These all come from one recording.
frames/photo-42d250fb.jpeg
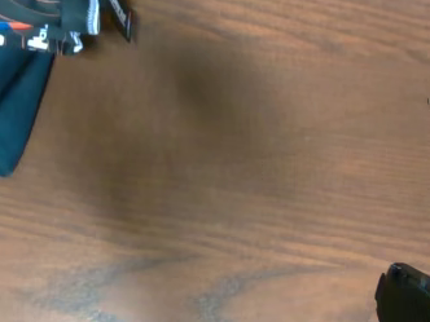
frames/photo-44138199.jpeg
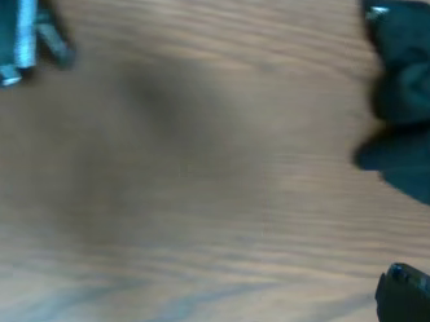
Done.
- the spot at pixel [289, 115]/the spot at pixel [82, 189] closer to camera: the spot at pixel [82, 189]
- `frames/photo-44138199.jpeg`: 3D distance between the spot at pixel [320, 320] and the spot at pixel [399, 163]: 6 in
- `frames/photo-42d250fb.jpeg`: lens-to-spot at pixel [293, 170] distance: 13 in
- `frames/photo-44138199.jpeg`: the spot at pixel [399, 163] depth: 15 in
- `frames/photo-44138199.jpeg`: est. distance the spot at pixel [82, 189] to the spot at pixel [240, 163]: 5 in
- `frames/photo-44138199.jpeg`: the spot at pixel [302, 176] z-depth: 14 in
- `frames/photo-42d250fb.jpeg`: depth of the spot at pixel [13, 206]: 12 in
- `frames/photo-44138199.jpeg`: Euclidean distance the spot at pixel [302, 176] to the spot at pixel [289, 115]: 2 in
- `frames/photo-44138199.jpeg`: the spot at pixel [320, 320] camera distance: 13 in
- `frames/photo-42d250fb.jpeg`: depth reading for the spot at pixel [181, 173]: 13 in
